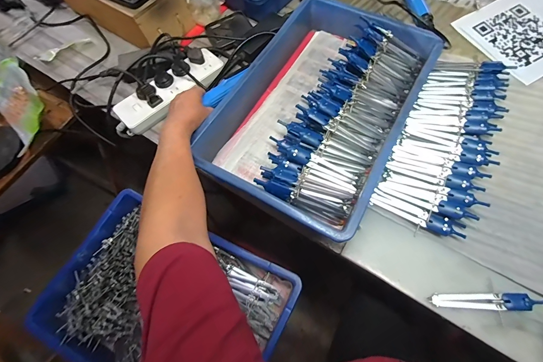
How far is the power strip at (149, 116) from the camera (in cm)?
55.7
